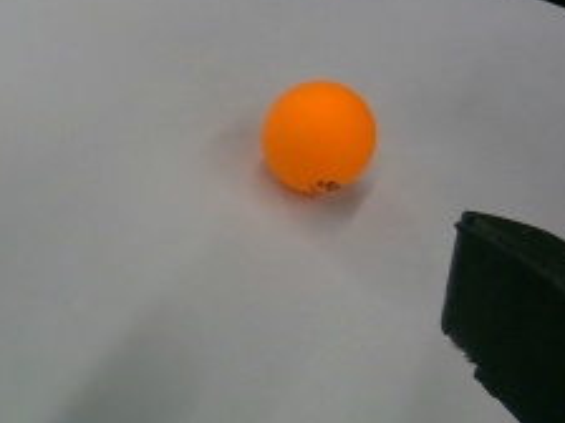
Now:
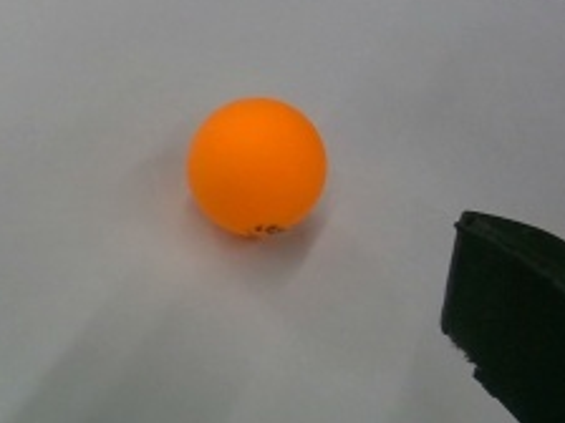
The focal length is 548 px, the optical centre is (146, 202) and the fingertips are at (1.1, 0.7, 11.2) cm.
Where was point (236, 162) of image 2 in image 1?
[305, 129]
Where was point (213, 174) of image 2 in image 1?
[283, 140]
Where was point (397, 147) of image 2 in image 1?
[433, 134]
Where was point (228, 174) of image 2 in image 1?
[298, 139]
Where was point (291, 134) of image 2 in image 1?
[349, 111]
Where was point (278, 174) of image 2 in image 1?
[339, 139]
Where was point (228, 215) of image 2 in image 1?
[294, 173]
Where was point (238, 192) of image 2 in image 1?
[305, 153]
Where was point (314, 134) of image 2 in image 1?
[368, 112]
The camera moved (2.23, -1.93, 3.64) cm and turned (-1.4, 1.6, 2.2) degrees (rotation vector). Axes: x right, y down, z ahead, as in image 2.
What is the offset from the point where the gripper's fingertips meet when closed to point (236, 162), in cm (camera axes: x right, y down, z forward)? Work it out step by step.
Match in image 1: (305, 129)
Lens distortion: small
Without the rotation = (305, 129) rotated by (1.4, -1.6, -2.2) degrees = (286, 110)
Shift in y = 110 - 162 = -52 px
Pixels from centre = 110 - 202 = -92 px
Depth = (focal length * move down - pixels from centre * move ahead) / shift = (548 * (-1.93) - (-92) * 3.64) / (-52) = (-1057.64 - (-334.88)) / (-52) = -722.76 / (-52) = 13.9 cm
Right of the camera = (x - centre x) * depth / focal length = (236 - 146) * 13.9 / 548 = 2.3 cm
Down from the camera = (y - centre y) * depth / focal length = (162 - 202) * 13.9 / 548 = -1.0 cm
Offset = (right, down, depth) - fingertips = (2.3, -1.0, 13.9) - (1.1, 0.7, 11.2) = (1.2, -1.7, 2.7) cm
If I closed now, would that point be between the fingertips? no
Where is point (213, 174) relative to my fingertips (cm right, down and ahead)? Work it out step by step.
Match in image 1: (283, 140)
Lens distortion: small
Without the rotation = (283, 140) rotated by (1.4, -1.6, -2.2) degrees = (265, 122)
Shift in x = 265 - 213 = 52 px
Pixels from centre = 265 - 146 = 119 px
Depth = (focal length * move right - pixels from centre * move ahead) / shift = (548 * 2.23 - 119 * 3.64) / 52 = (1222.04 - 433.16) / 52 = 788.88 / 52 = 15.2 cm
Right of the camera = (x - centre x) * depth / focal length = (213 - 146) * 15.2 / 548 = 1.9 cm
Down from the camera = (y - centre y) * depth / focal length = (174 - 202) * 15.2 / 548 = -0.8 cm
Offset = (right, down, depth) - fingertips = (1.9, -0.8, 15.2) - (1.1, 0.7, 11.2) = (0.8, -1.5, 4.0) cm
If I closed now, would that point be between the fingertips? no
